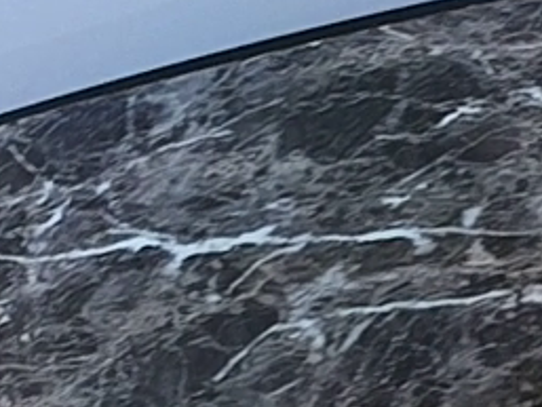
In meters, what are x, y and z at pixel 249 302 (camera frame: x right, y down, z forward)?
(-0.011, 0.050, 0.364)

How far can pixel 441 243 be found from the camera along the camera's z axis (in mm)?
355

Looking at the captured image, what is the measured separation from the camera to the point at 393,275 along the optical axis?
35.2cm

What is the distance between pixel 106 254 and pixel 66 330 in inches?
1.97

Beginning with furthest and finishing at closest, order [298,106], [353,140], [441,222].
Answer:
[298,106], [353,140], [441,222]

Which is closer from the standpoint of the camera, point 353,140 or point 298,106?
point 353,140

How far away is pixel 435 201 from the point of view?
37.1 cm

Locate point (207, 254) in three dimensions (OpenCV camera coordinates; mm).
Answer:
(-34, 27, 389)

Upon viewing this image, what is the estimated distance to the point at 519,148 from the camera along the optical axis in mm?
376

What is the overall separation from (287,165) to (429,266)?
0.349 feet

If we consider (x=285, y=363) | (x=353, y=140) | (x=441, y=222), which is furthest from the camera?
(x=353, y=140)

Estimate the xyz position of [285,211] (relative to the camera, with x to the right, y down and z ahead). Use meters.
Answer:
(0.008, 0.005, 0.392)

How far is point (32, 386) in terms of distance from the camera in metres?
0.367

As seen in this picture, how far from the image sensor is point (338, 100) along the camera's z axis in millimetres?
433

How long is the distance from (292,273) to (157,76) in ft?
0.637

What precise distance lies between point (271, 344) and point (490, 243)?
119 millimetres

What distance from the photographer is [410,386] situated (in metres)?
0.315

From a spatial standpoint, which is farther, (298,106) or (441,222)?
(298,106)

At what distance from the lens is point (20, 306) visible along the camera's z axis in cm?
40.1

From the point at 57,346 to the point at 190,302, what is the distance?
7.9 cm

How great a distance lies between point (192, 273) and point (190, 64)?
0.571 ft

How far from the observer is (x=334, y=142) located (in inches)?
16.27
